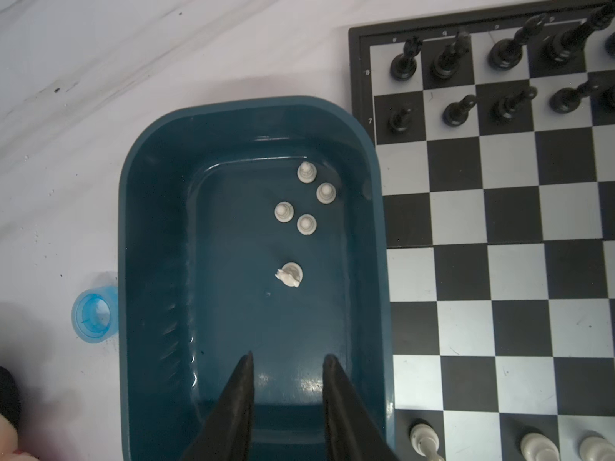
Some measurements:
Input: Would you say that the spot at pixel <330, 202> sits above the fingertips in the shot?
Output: Yep.
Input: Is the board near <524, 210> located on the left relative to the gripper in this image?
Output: Nope.
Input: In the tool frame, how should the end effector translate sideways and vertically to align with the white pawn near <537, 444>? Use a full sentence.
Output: Aligning the claw with the white pawn near <537, 444> in the gripper's own frame takes 16.2 centimeters right and 10.6 centimeters down.
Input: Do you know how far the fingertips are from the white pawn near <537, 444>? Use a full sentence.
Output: From the end effector fingertips to the white pawn near <537, 444> it is 19.5 centimeters.
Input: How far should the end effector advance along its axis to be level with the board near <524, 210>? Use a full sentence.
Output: The approach depth from the fingertips to the board near <524, 210> is about 10.1 centimeters.
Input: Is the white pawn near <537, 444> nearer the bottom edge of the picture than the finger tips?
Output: Yep.
